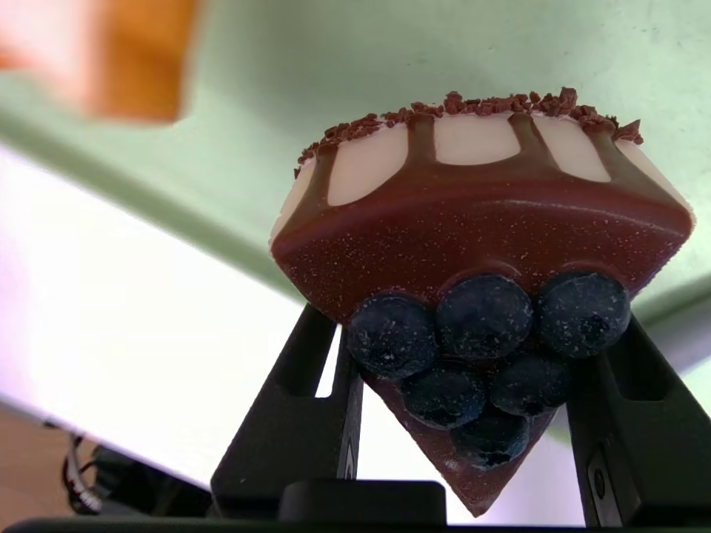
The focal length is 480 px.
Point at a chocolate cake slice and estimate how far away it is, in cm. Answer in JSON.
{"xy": [484, 217], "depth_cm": 7.9}
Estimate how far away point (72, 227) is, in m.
0.190
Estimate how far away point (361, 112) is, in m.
0.164
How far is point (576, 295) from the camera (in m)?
0.083
